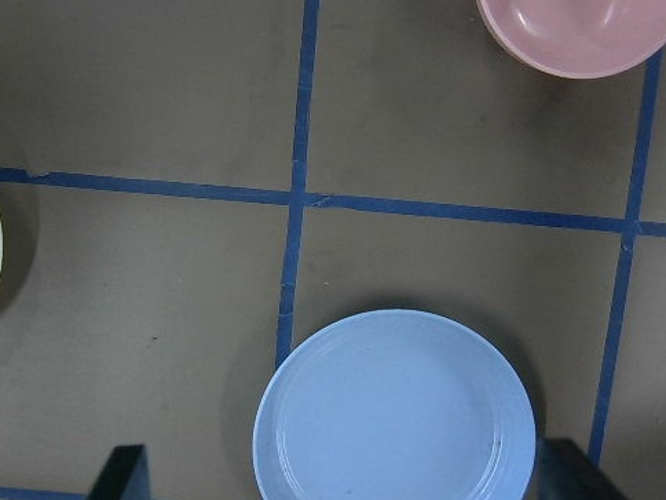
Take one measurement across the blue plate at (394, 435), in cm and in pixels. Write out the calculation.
Actual size ≈ 19.9 cm
Opposite edges: (253, 433), (534, 433)
Size in the image = 534 − 253 = 281 px
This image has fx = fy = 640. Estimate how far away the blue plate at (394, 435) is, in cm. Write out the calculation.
Depth = focal length × actual size ÷ size in the image = 640 × 19.9 ÷ 281 = 45.3 cm
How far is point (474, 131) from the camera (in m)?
0.449
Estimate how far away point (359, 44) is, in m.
0.442
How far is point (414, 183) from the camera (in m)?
0.454
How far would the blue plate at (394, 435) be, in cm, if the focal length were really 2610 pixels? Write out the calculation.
Depth = focal length × actual size ÷ size in the image = 2610 × 19.9 ÷ 281 = 184.8 cm
